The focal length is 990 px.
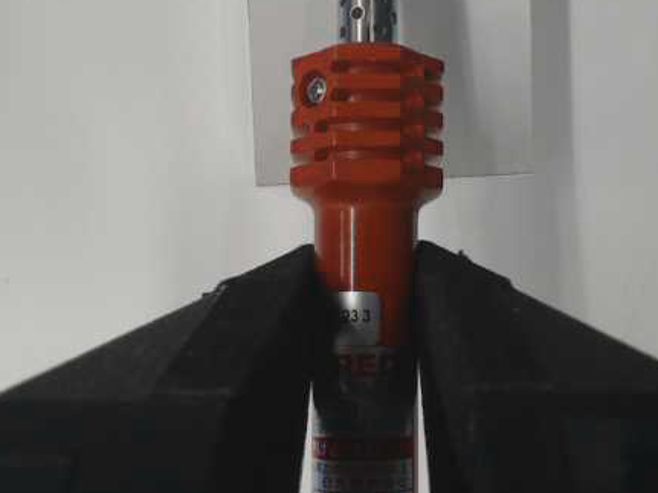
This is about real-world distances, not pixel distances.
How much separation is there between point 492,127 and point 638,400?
12.2 cm

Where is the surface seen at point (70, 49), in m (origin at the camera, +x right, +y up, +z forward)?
(-0.052, 0.040, 0.201)

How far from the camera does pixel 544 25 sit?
8.18 inches

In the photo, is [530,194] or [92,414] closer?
[92,414]

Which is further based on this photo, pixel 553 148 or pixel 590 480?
pixel 553 148

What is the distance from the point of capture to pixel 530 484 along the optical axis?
0.071 metres

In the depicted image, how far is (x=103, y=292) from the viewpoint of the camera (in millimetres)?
206

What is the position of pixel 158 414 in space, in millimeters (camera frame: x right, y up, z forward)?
(-13, -13, 78)

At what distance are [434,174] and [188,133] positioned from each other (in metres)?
0.070

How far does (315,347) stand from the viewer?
0.149 m

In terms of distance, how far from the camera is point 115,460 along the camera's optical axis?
7.4 cm

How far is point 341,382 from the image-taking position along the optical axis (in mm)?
146

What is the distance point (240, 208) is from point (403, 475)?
0.079m

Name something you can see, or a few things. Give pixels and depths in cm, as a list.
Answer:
- soldering iron [365, 147]: 14.7 cm

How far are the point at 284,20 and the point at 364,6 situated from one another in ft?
0.144

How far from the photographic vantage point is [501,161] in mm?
195

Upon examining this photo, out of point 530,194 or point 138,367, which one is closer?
point 138,367

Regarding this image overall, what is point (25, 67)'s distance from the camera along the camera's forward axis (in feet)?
0.658
